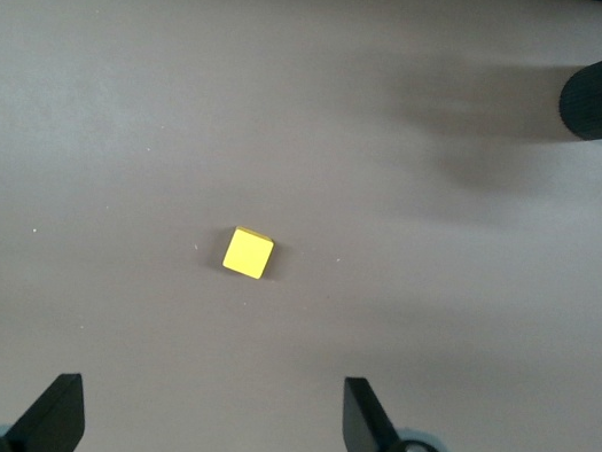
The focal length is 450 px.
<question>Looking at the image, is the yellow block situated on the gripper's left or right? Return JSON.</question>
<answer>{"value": "right"}</answer>
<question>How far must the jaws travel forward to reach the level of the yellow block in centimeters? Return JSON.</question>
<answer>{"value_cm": 38.7}</answer>
